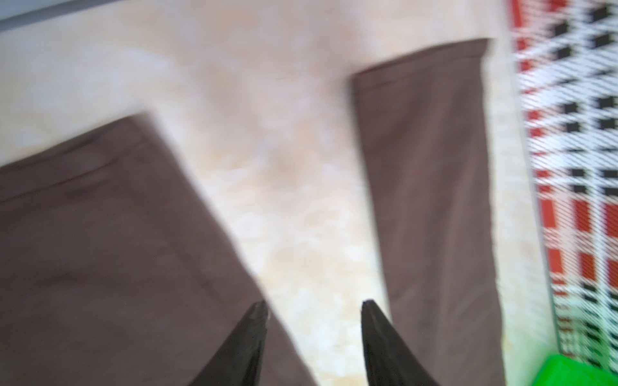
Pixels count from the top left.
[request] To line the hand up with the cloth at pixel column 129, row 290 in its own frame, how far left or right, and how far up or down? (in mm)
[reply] Left by 121 millimetres; down by 32 millimetres.
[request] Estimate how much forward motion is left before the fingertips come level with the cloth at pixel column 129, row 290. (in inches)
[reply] 1.5 inches.
